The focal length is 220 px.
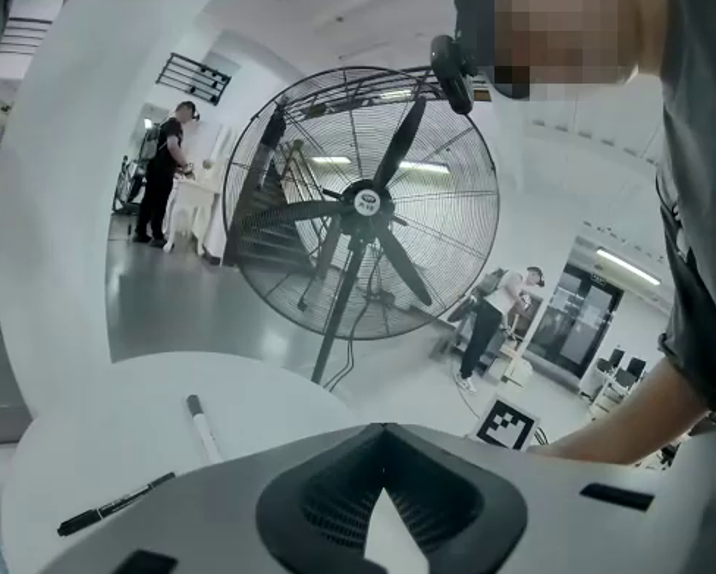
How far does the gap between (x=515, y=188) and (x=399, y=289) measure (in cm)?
364.0

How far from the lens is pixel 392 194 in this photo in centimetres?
57.7

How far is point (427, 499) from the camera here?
0.194ft

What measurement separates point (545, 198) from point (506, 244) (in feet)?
3.510

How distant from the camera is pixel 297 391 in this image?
14.51 inches

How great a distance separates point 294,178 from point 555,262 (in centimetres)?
387.1

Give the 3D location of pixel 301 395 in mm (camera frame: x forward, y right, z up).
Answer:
(362, -104, -191)

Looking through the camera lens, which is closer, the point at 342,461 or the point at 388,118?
the point at 342,461

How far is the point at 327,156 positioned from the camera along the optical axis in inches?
21.30

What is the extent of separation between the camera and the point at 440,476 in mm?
56

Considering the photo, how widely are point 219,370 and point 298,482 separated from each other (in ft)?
1.207

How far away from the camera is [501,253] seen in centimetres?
298.2

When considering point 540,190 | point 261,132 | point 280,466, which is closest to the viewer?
point 280,466

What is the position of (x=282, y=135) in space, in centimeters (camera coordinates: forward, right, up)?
(51.7, -20.0, 39.4)

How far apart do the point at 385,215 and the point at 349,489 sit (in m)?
0.593

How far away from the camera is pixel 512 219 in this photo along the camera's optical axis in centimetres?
293.8

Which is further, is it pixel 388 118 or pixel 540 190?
pixel 540 190

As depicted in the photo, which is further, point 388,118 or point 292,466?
point 388,118

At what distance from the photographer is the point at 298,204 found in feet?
1.845

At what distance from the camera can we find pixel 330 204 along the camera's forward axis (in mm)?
567

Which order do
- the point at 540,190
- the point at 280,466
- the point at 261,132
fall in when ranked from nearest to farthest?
the point at 280,466 < the point at 261,132 < the point at 540,190

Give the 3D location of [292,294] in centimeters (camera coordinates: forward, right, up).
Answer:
(64.6, -19.3, -2.0)

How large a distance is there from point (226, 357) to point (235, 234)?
351 mm
